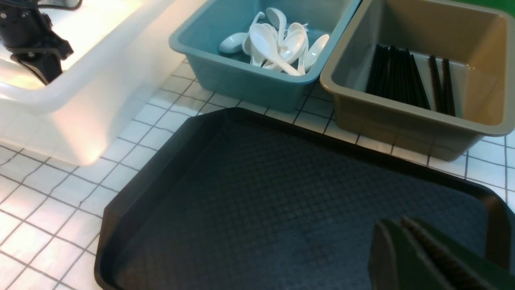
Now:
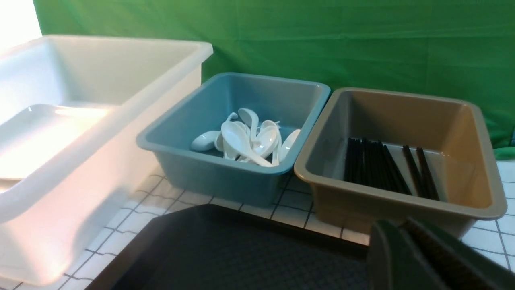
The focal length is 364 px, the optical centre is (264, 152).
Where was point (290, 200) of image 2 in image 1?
[312, 106]
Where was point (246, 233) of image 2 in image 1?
[270, 135]
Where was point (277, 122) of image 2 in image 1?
[305, 25]
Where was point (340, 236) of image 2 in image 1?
[356, 142]
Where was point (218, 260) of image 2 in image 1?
[246, 158]
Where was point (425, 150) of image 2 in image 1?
[451, 61]
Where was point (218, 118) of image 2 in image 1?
[245, 17]
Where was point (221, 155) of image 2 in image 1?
[248, 59]
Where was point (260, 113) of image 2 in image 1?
[288, 13]
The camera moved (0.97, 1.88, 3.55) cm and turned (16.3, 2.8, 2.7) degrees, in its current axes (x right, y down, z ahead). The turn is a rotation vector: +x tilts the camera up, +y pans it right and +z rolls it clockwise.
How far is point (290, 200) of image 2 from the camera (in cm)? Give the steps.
Match in image 1: (312, 106)
Lens distortion: small
Corrected for the turn = (312, 106) rotated by (-16.3, -2.8, -2.7) degrees = (294, 208)
Disparity in y = 208 − 200 = 8 px, too small to triangulate
Depth ≈ 54.5 cm
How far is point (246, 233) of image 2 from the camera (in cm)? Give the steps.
Match in image 1: (270, 135)
Lens distortion: small
Corrected for the turn = (270, 135) rotated by (-16.3, -2.8, -2.7) degrees = (254, 240)
Disparity in x = 254 − 246 = 8 px, too small to triangulate
Depth ≈ 48.3 cm
